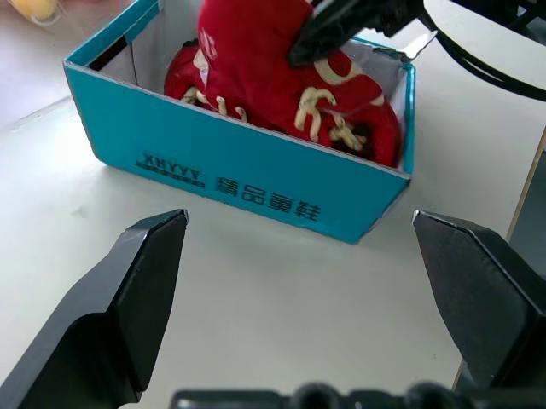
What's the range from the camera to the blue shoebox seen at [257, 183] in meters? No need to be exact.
Approx. 0.22 m
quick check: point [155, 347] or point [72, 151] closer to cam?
Point [155, 347]
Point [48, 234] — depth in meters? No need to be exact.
Approx. 0.22 m
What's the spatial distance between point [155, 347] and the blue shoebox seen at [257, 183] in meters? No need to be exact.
Approx. 0.15 m
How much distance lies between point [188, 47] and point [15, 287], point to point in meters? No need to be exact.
Approx. 0.21 m
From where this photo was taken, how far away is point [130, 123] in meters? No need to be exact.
Approx. 0.20 m
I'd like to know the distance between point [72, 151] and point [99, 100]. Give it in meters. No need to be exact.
Approx. 0.09 m
